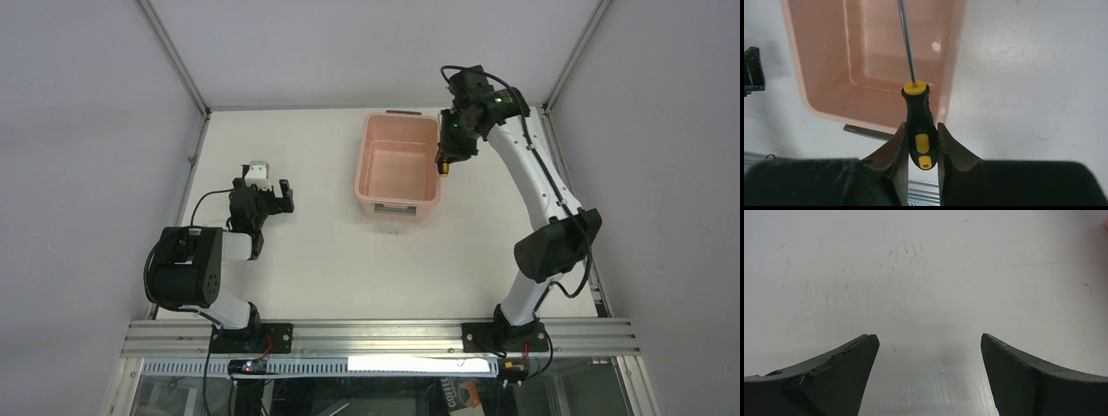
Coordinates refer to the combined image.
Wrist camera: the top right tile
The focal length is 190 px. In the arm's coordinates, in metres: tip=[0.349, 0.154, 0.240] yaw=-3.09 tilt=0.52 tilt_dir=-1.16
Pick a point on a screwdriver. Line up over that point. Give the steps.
Screwdriver: at (920, 125)
Where the gripper would land: (924, 126)
Gap right in the image ~ 0.000 m
Gap up in the image ~ 0.009 m
Image right, in the arm's axes = (cos(yaw), sin(yaw)) = (cos(-3.09), sin(-3.09)) = (-0.999, -0.052)
Image up, in the arm's axes = (-sin(yaw), cos(yaw)) = (0.052, -0.999)
Move = gap right * image right + gap up * image up = 0.000 * (-0.999, -0.052) + 0.009 * (0.052, -0.999) = (0.000, -0.009) m
New position = tip + move = (0.349, 0.154) + (0.000, -0.009) = (0.349, 0.145) m
Length of the move = sqrt(0.000**2 + (-0.009)**2) = 0.009 m
Lined up before moving (within 0.02 m)? 0.009 < 0.02, so yes
